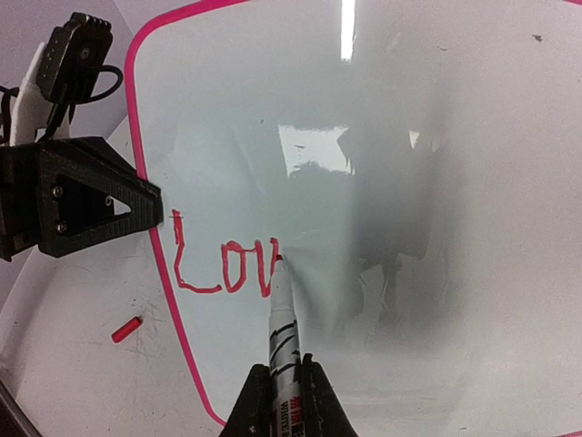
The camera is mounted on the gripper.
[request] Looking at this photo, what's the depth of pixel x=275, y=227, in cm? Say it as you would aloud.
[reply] Fourteen centimetres
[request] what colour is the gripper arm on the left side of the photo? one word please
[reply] black
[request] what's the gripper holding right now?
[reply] a marker
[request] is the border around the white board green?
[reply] no, the border around the board is pink.
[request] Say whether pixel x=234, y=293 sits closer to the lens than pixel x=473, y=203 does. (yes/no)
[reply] No
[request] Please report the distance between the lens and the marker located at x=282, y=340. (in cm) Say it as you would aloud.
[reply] Ten centimetres
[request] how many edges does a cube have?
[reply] a cube has 12 edges.
